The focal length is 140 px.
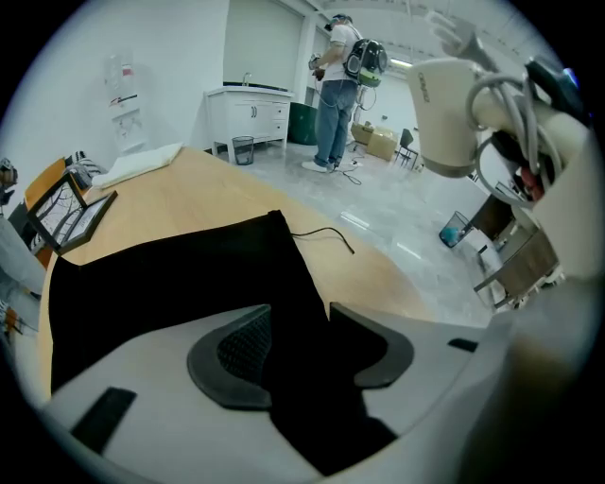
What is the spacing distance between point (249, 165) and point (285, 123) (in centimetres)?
87.3

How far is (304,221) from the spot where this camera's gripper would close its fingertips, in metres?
0.10

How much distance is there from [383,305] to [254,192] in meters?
0.23

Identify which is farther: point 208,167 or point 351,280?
point 208,167

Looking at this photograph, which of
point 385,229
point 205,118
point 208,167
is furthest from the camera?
point 205,118

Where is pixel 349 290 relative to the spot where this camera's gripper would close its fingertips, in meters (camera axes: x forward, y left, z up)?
(0.015, -0.036, 0.004)

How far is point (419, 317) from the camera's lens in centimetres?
12.0

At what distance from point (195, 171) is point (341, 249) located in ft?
1.06

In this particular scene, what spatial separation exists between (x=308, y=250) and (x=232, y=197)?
0.464 ft

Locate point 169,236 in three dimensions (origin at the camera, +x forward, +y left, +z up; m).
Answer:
(0.134, 0.156, 0.001)

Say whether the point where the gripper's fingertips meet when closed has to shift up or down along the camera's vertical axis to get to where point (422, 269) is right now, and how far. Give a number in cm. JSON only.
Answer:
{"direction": "down", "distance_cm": 14.6}

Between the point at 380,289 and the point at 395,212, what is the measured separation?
1.23 meters

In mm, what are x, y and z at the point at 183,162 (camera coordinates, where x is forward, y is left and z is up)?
(282, 304, 195)

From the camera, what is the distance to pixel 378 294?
0.408 ft

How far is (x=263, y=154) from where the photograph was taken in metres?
1.55

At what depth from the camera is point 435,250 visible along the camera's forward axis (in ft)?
2.83

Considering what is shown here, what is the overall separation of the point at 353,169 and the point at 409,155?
8.650ft

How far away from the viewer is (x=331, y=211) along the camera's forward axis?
3.066 ft

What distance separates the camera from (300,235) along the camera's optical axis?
0.16m

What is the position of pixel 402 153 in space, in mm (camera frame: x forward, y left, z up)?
(2914, -2566, 2149)

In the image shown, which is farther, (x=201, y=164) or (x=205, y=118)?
(x=205, y=118)

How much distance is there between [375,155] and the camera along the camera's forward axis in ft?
8.48

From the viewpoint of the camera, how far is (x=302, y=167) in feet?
4.53

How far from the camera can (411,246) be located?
84.0cm

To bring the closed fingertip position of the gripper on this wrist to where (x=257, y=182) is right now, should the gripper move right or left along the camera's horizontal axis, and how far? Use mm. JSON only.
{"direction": "left", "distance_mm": 85}

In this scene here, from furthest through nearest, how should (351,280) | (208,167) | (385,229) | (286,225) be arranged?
(385,229) > (208,167) > (286,225) > (351,280)

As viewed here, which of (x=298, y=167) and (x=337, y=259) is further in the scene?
(x=298, y=167)
